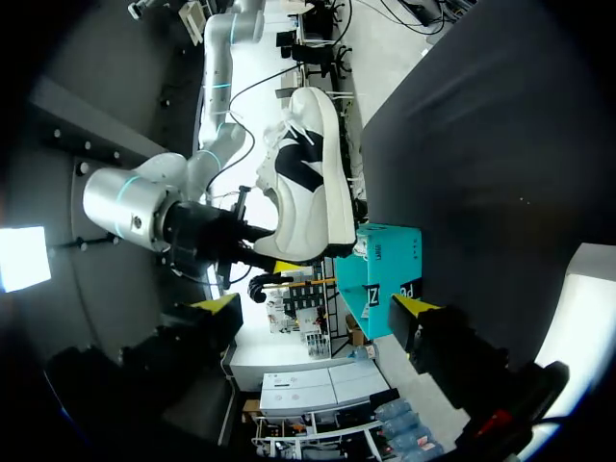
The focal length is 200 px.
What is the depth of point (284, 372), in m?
2.78
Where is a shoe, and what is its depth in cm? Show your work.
Position in the image: (302, 178)
Endpoints: (259, 175), (344, 175)
Size in the image = 344 − 259 = 85 px
Real size ≈ 10.9 cm
Distance from the camera = focal length × real size / size in the image = 200 × 10.9 / 85 = 25.6 cm
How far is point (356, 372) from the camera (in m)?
2.52
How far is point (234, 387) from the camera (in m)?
2.71
